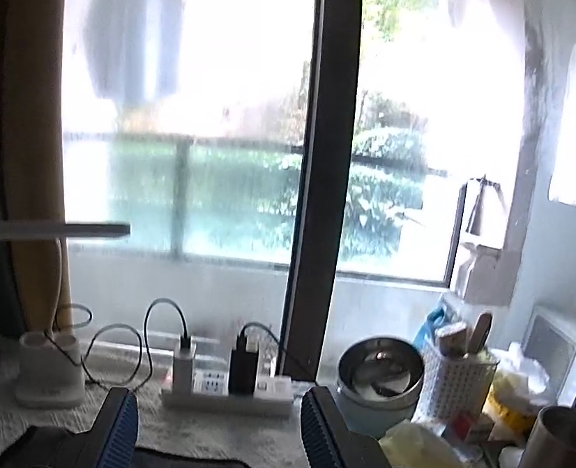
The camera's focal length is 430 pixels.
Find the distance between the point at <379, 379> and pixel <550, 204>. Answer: 0.612 m
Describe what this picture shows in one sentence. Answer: A cluttered surface in front of a large bright window holds a power strip with plugged-in adapters, a round pot-like container and a white perforated basket, with dark gripper fingers at the bottom edge.
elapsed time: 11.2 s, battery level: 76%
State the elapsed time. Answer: The elapsed time is 11.2 s.
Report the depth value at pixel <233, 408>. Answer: 0.565 m
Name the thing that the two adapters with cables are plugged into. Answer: a white power strip
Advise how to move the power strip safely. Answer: unplug the adapters first
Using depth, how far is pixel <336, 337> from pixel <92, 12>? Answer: 0.746 m
